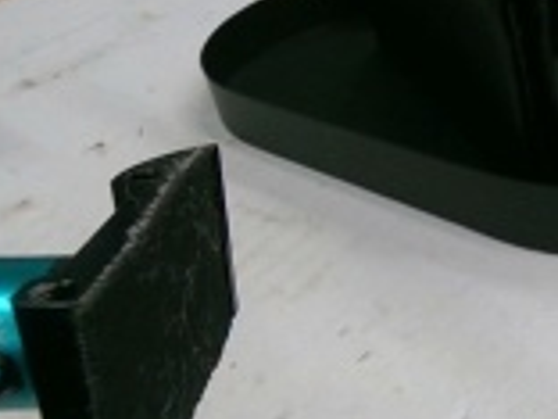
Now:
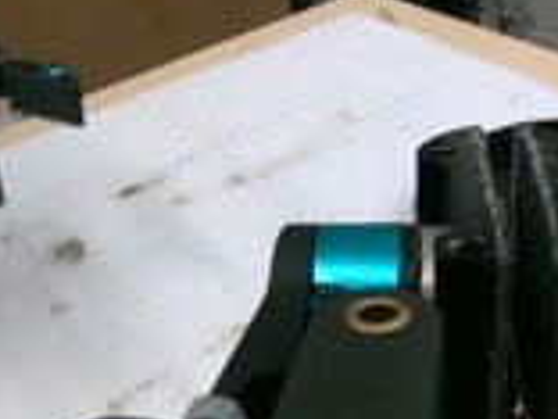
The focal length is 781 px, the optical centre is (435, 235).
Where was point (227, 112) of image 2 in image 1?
[20, 32]
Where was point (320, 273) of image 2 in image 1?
moved
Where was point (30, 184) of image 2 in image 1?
out of view
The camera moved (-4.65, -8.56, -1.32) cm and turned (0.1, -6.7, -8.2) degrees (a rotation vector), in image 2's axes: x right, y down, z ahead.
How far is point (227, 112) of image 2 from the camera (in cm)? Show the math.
Match in image 1: (20, 32)
Lens distortion: small
Corrected for the turn = (20, 32) rotated by (-0.1, 6.7, 8.2) degrees = (161, -4)
Shift in y = -4 - 112 = -116 px
Pixels from centre = -4 - 235 = -239 px
Depth = (focal length * move down - pixels from centre * move ahead) / shift = (781 * (-8.56) - (-239) * (-1.32)) / (-116) = (-6685.36 - 315.48) / (-116) = -7000.84 / (-116) = 60.4 cm
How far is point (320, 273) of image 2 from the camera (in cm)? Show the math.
Match in image 1: it moved, so can't triangulate
Depth: about 8.8 cm
